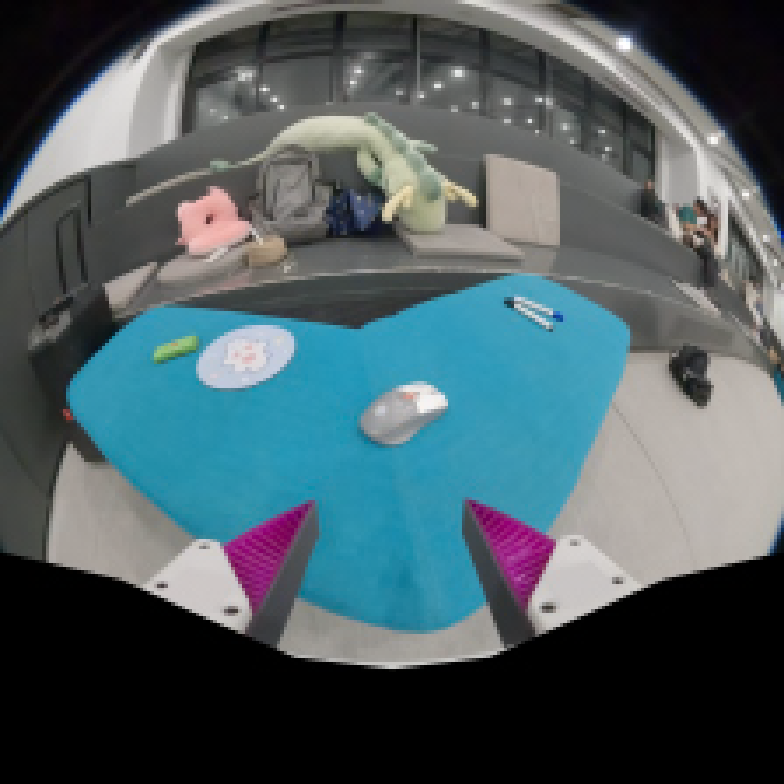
### In this photo, which way should my eyes move to go from the round white disc to the mouse, left or right?
right

### If x were measured rightward from the left edge, which of the round white disc and the image centre would have the higher x, the centre or the object?
the centre

